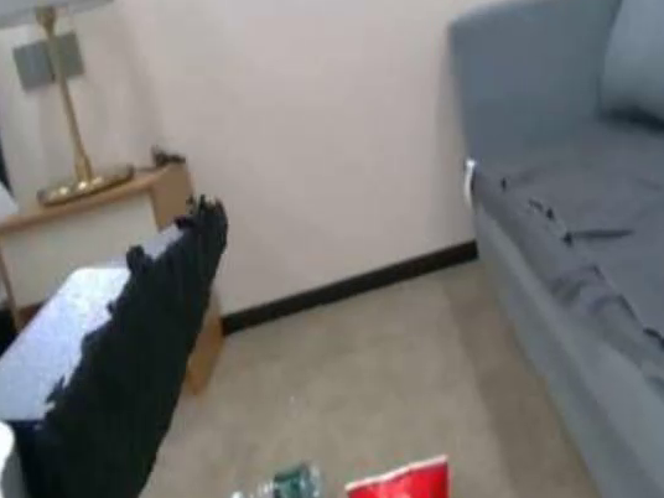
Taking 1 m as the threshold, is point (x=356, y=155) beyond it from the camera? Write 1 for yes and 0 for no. 1
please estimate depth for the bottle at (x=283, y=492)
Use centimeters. roughly 108.9 cm
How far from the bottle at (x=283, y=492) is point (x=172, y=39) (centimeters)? roughly 112.9 cm
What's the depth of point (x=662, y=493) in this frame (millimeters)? roughly 563 mm
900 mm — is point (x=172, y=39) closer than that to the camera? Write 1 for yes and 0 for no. 0
